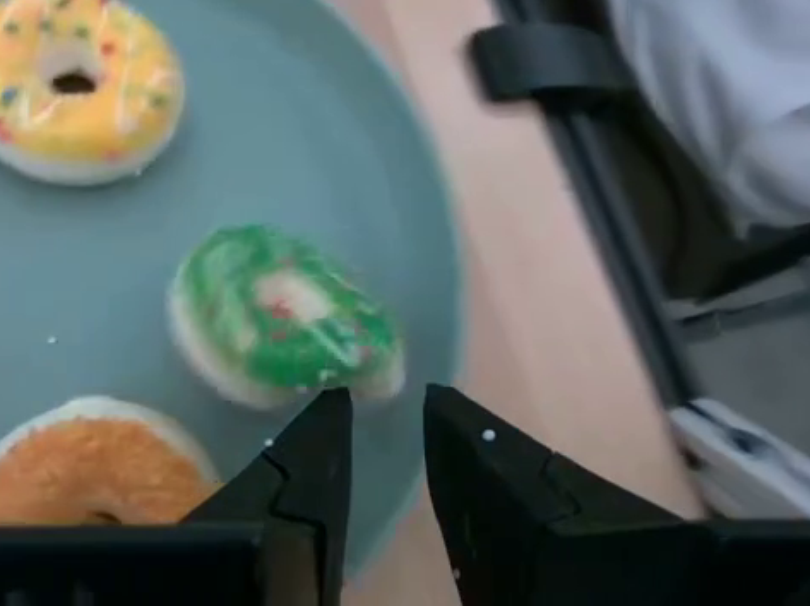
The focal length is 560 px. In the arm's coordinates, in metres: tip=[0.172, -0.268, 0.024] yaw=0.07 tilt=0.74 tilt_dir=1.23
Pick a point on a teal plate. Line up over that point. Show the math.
Teal plate: pixel (21, 262)
Going straight down, the gripper lands at: (364, 406)
Gap right in the picture ~ -0.075 m
Gap up in the picture ~ 0.032 m
Picture right, in the arm's axes = (cos(yaw), sin(yaw)) = (cos(0.07), sin(0.07)) = (0.998, 0.070)
Picture up, in the arm's axes = (-sin(yaw), cos(yaw)) = (-0.070, 0.998)
Move = gap right * picture right + gap up * picture up = -0.075 * (0.998, 0.070) + 0.032 * (-0.070, 0.998) = (-0.077, 0.027) m
New position = tip + move = (0.172, -0.268) + (-0.077, 0.027) = (0.095, -0.241) m
Distance to move = sqrt((-0.077)**2 + 0.027**2) = 0.082 m
Lined up before the move (within 0.02 m)? 0.082 >= 0.02, so no
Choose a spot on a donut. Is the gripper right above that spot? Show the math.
Donut: pixel (65, 76)
Going straight down, the gripper lands at: (364, 406)
Gap right in the picture ~ -0.070 m
Gap up in the picture ~ 0.076 m
Picture right, in the arm's axes = (cos(yaw), sin(yaw)) = (cos(0.07), sin(0.07)) = (0.998, 0.070)
Picture up, in the arm's axes = (-sin(yaw), cos(yaw)) = (-0.070, 0.998)
Move = gap right * picture right + gap up * picture up = -0.070 * (0.998, 0.070) + 0.076 * (-0.070, 0.998) = (-0.075, 0.071) m
New position = tip + move = (0.172, -0.268) + (-0.075, 0.071) = (0.097, -0.197) m
Distance to move = sqrt((-0.075)**2 + 0.071**2) = 0.103 m
Lined up (within 0.02 m)? 0.103 >= 0.02, so no
